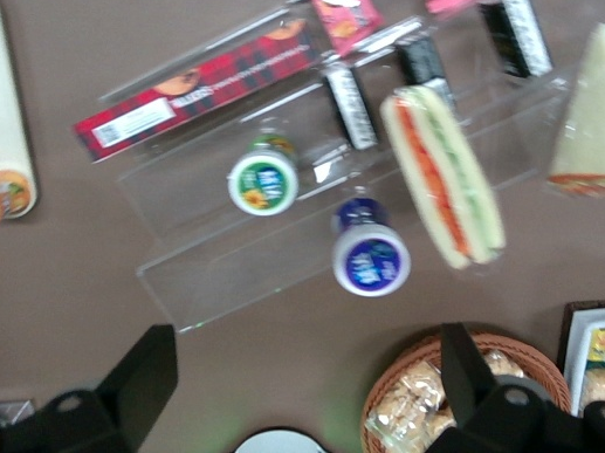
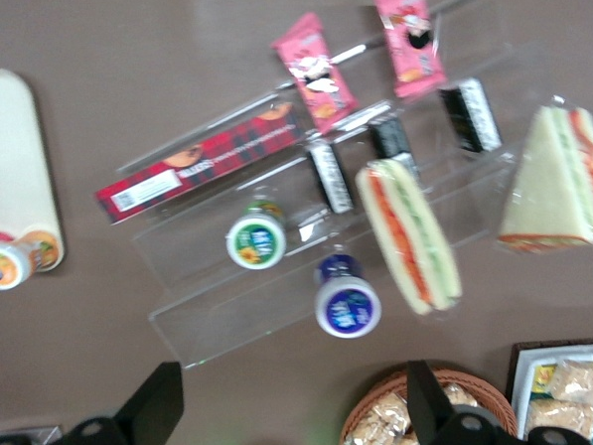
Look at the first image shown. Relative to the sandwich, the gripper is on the left.
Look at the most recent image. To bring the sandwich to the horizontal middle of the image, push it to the left.
